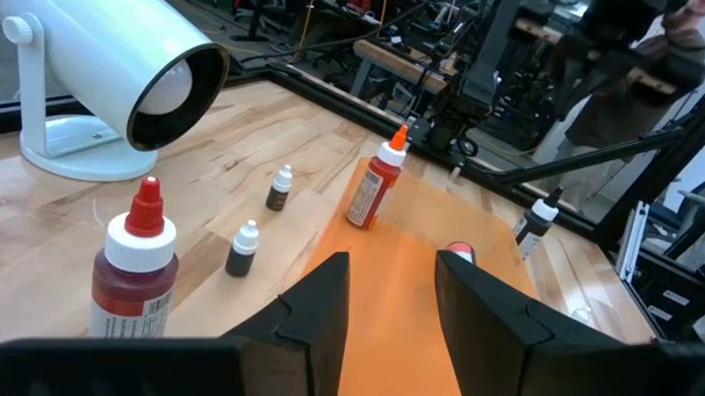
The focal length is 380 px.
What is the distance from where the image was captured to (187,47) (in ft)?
0.91

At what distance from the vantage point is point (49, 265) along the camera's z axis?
24.4cm

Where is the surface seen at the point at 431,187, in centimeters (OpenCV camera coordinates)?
(9.1, -1.2, 43.1)

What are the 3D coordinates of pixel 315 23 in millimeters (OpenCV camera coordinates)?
(-441, -2085, 4543)

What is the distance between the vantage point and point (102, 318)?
0.17 meters

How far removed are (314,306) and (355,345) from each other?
23.2 centimetres

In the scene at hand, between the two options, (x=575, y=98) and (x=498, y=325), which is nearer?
(x=498, y=325)

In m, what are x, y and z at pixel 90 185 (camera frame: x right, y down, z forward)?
(-0.220, -0.011, 0.319)

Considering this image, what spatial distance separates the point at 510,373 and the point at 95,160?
0.38 meters

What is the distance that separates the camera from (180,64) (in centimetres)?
30.0

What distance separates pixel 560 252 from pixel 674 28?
364 mm

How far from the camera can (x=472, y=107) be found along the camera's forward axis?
0.66m

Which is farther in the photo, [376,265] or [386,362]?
[376,265]

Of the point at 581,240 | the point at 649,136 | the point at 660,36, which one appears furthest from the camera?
the point at 581,240

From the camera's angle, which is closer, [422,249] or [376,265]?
[376,265]

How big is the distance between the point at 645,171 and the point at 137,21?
78.9 cm

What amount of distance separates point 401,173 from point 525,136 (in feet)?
13.87

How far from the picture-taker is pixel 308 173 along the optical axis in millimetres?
493

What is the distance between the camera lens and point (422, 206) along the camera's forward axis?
0.44 metres

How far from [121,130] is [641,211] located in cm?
80.0

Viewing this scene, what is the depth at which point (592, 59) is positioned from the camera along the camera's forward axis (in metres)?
0.38

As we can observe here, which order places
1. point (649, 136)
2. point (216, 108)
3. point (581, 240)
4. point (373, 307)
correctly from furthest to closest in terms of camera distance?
point (581, 240) > point (649, 136) > point (216, 108) > point (373, 307)

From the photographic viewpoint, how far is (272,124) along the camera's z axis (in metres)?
0.59
